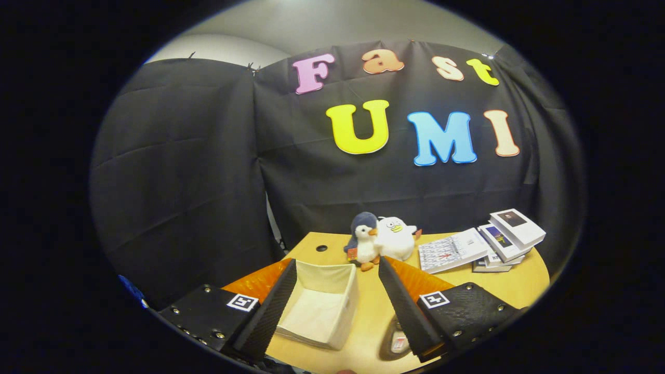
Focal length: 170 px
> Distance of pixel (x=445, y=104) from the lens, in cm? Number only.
62.1
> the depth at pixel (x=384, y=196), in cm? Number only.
86.1
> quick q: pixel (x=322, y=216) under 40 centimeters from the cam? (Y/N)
N
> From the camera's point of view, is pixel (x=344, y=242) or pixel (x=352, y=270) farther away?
pixel (x=344, y=242)
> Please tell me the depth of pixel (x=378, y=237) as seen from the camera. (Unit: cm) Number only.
56.3
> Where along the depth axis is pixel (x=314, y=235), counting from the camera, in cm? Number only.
89.7
